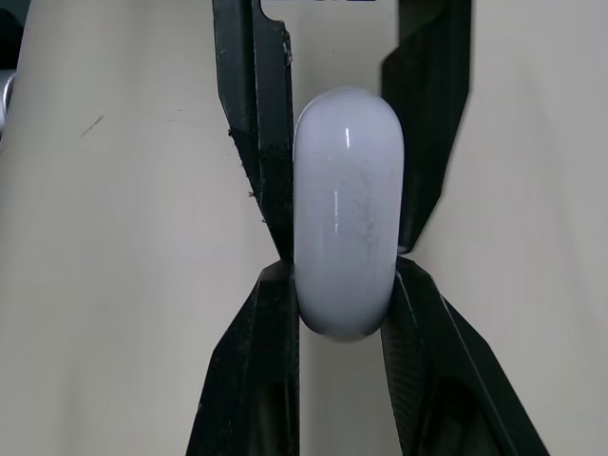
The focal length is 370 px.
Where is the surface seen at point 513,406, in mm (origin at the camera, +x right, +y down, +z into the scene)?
(33, 28, 58)

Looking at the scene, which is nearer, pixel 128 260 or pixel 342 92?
pixel 342 92

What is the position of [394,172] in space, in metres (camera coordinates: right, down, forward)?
(0.017, -0.011, 0.071)

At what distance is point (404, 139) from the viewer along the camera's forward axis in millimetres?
83

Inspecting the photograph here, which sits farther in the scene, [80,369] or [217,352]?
[80,369]

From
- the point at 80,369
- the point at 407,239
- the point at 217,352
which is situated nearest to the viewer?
the point at 217,352

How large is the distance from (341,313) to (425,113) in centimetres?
4.7

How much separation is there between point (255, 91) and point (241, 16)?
0.01 metres

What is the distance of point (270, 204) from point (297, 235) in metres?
0.01

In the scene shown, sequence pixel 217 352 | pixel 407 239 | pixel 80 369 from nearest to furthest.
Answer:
pixel 217 352 → pixel 407 239 → pixel 80 369

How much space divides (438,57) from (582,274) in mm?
169

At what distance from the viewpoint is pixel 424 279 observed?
7.4cm

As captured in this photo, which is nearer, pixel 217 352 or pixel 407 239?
pixel 217 352

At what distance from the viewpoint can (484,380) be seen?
0.198ft

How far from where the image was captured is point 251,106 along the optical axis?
0.07 meters

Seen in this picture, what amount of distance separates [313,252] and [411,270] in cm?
2.2

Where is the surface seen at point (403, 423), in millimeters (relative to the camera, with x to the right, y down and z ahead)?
(19, 37, 70)

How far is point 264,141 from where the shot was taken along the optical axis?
3.00 inches

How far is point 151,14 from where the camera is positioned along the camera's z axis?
0.20 m

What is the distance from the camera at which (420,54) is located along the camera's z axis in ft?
0.28

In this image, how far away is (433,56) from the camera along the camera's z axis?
0.265 feet

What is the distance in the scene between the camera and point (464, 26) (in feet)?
0.25

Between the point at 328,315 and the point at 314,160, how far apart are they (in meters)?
0.03
